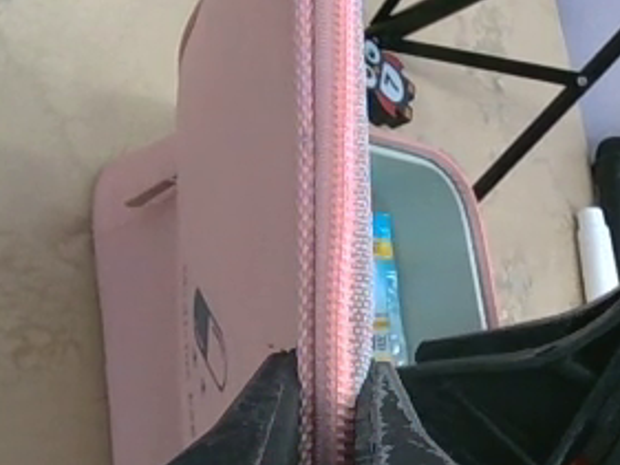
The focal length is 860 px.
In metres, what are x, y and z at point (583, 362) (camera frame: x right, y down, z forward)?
(0.098, 0.047, 0.301)

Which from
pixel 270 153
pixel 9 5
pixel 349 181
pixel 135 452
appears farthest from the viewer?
pixel 9 5

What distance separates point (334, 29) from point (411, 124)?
537mm

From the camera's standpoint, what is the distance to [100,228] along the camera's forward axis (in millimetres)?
423

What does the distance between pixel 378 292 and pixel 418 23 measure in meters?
0.206

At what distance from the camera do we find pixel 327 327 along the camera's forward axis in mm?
130

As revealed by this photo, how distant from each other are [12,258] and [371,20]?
0.352 m

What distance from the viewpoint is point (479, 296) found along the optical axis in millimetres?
528

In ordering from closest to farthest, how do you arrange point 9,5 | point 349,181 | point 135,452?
point 349,181 < point 135,452 < point 9,5

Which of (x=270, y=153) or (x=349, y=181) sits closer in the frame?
(x=349, y=181)

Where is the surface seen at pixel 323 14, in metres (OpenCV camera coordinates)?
(0.002, -0.036, 0.141)

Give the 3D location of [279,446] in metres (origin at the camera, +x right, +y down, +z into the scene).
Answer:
(-0.003, 0.025, 0.100)

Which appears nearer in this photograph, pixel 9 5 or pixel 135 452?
pixel 135 452

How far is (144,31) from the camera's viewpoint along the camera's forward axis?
489mm

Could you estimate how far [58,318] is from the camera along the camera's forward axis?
1.322ft

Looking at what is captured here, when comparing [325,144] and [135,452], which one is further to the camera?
[135,452]

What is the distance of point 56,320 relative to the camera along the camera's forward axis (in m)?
0.402

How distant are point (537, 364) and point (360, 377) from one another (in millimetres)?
201

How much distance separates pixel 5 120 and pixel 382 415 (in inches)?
13.63

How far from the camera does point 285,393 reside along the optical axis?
0.386 feet

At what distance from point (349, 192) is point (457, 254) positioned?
0.413m

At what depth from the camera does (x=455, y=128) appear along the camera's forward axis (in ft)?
2.356

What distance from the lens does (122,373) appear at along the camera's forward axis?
0.400 meters
